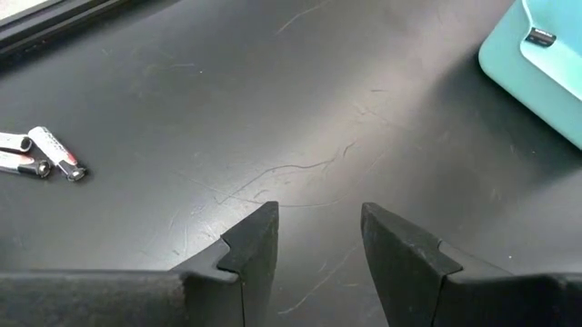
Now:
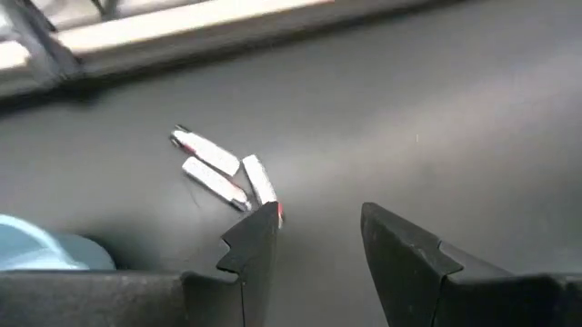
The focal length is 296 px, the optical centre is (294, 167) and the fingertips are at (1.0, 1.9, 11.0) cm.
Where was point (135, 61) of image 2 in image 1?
out of view
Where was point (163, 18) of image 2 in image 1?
out of view
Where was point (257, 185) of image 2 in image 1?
[46, 150]
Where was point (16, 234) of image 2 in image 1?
out of view
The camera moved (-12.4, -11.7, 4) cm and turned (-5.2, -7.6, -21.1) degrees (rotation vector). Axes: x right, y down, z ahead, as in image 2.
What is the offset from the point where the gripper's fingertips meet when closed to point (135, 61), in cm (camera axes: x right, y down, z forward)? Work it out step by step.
Same point in image 1: out of view, so can't triangulate
Depth by eye ≈ 21.9 cm
Right of the camera ≈ -11.9 cm
Down from the camera ≈ -8.0 cm
Offset = (right, down, depth) - fingertips = (-11.9, -8.0, 21.9) - (1.0, 1.9, 11.0) = (-12.9, -9.9, 10.9) cm
Between the fingers? no
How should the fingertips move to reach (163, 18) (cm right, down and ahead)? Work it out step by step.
Same point in image 1: out of view, so can't triangulate
Depth by eye ≈ 23.0 cm
Right of the camera ≈ -10.3 cm
Down from the camera ≈ -11.8 cm
Offset = (right, down, depth) - fingertips = (-10.3, -11.8, 23.0) - (1.0, 1.9, 11.0) = (-11.3, -13.7, 12.0) cm
Between the fingers? no
